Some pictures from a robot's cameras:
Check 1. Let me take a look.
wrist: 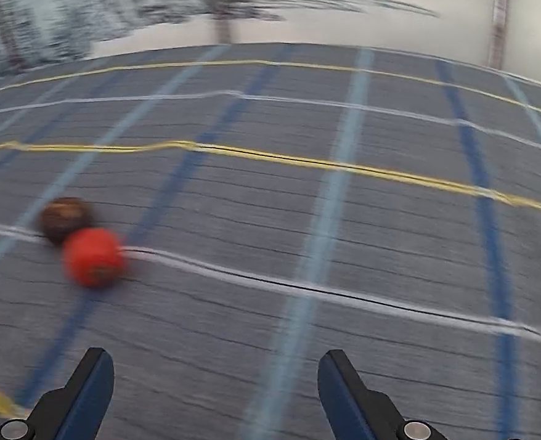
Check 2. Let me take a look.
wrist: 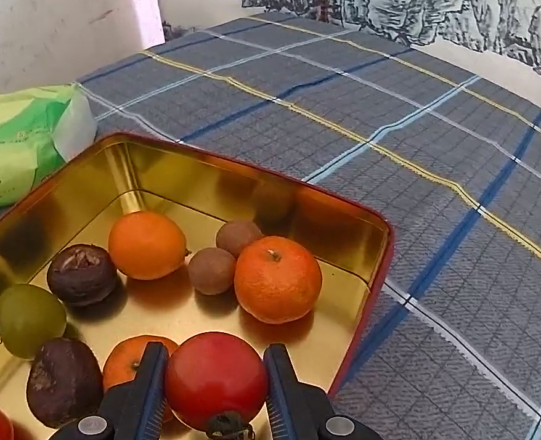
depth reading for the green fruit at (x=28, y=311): 14.2 centimetres.
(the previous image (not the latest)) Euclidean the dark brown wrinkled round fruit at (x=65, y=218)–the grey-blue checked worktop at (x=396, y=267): 19.1 centimetres.
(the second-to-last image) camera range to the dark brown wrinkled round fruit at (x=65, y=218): 20.5 centimetres.
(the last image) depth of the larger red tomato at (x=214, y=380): 9.5 centimetres.
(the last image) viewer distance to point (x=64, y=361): 12.8 centimetres.
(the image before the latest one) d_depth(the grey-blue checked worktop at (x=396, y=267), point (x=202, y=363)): 3.8 centimetres.
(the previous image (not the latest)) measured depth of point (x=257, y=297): 18.0 centimetres.
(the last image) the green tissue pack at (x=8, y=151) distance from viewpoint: 21.5 centimetres.
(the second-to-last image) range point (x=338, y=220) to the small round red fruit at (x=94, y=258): 13.6 centimetres.
